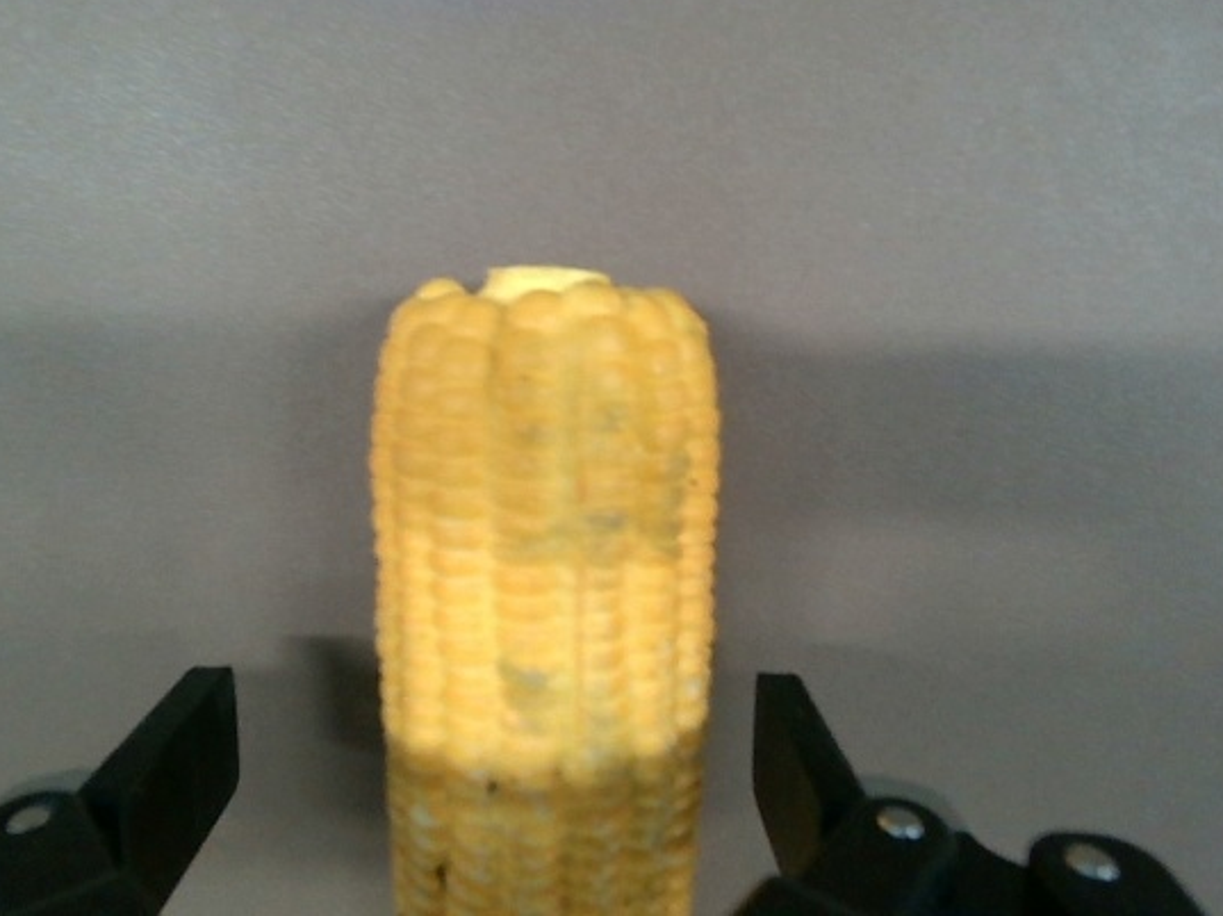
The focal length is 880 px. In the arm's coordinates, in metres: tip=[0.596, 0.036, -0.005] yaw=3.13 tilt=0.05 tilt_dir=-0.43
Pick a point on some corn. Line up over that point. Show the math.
Corn: at (543, 461)
Spot straight below the gripper: (503, 693)
Gap right in the picture ≈ 0.010 m
Gap up in the picture ≈ 0.053 m
Picture right, in the arm's axes = (cos(yaw), sin(yaw)) = (cos(3.13), sin(3.13)) = (-1.000, 0.012)
Picture up, in the arm's axes = (-sin(yaw), cos(yaw)) = (-0.012, -1.000)
Move = gap right · picture right + gap up · picture up = 0.010 · (-1.000, 0.012) + 0.053 · (-0.012, -1.000) = (-0.011, -0.053) m
Goal = tip + move = (0.596, 0.036) + (-0.011, -0.053) = (0.585, -0.017) m
Distance to move = √((-0.011)² + (-0.053)²) = 0.054 m
Lined up before moving (within 0.02 m)? 0.054 ≥ 0.02, so no
